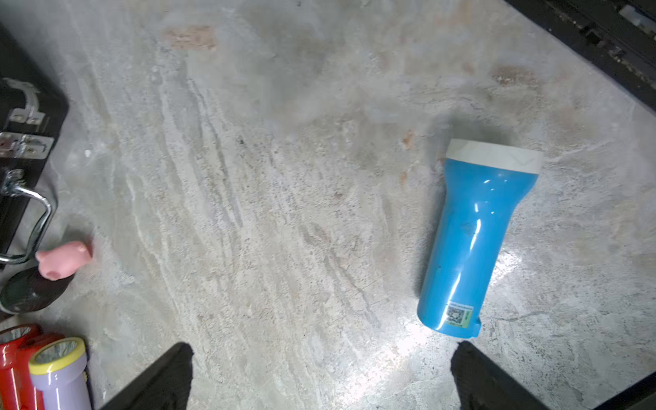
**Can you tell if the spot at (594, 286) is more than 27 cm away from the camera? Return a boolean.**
false

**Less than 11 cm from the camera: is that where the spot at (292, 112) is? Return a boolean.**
false

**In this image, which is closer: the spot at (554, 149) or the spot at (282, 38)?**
It's the spot at (554, 149).

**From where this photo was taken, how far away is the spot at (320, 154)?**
The camera is 21.2 cm from the spot at (320, 154).

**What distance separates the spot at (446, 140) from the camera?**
Close to 19.0 cm.

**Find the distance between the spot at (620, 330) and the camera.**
17.8 cm, roughly.

